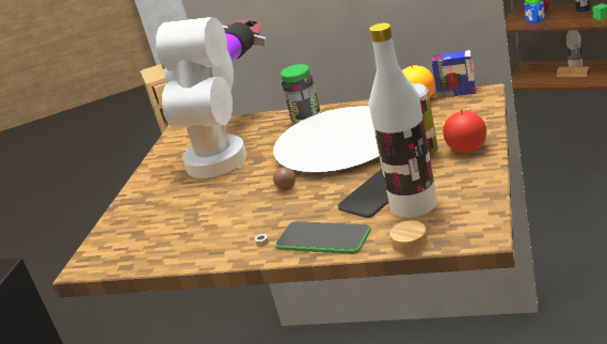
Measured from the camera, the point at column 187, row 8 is 1.93m away.
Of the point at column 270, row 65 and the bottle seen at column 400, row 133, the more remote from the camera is the point at column 270, row 65.
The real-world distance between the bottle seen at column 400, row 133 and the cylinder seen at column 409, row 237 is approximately 0.15m.
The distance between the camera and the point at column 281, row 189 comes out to 1.39m.
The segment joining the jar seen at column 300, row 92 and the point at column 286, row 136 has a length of 0.09m.
